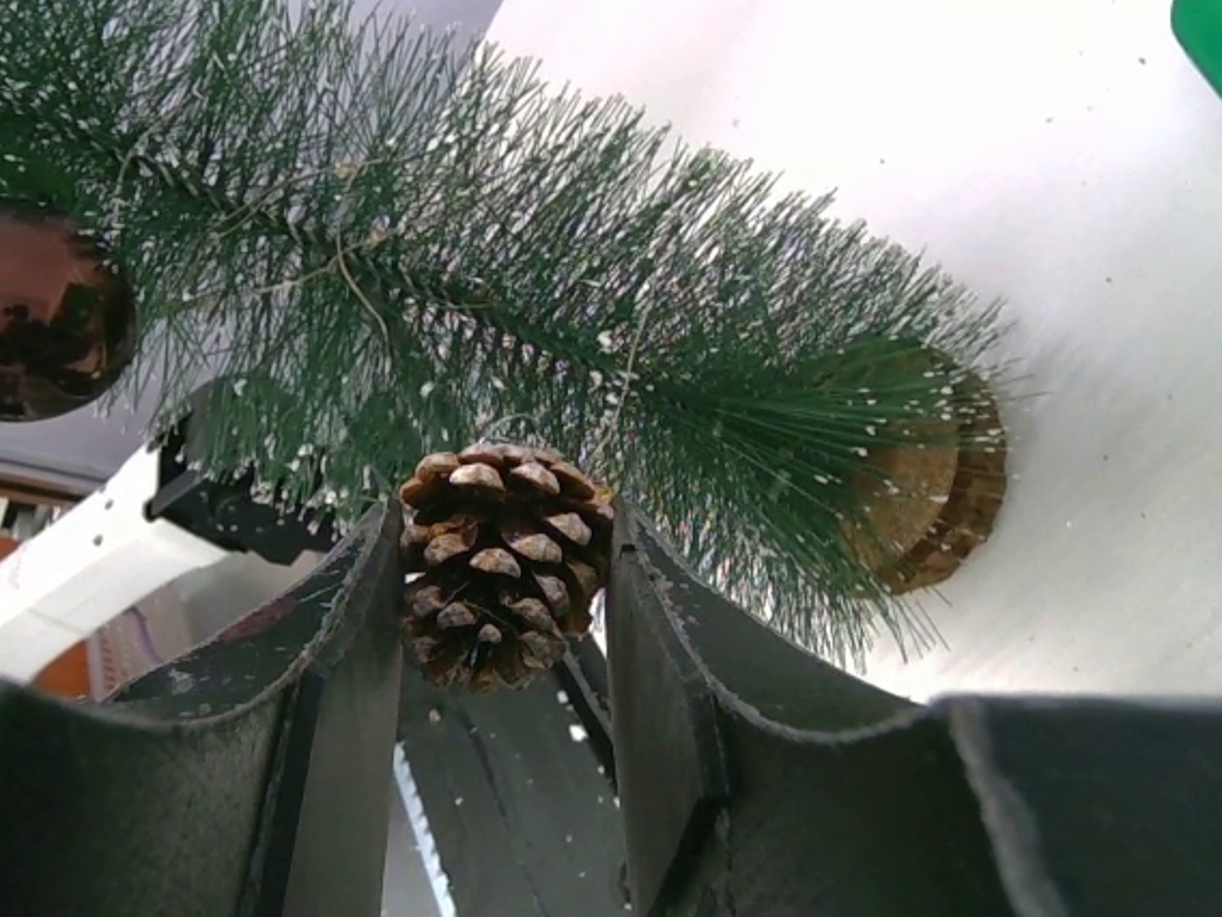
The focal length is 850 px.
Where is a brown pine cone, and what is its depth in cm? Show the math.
Position in the image: (500, 577)
Opposite edges: (508, 442), (508, 683)
Size in pixels = 683 − 442 = 241 px
Real size ≈ 3.8 cm
Distance = focal length × real size / size in pixels = 850 × 3.8 / 241 = 13.4 cm
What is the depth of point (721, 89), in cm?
40.7
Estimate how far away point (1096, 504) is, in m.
0.24
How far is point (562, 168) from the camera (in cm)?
19.3
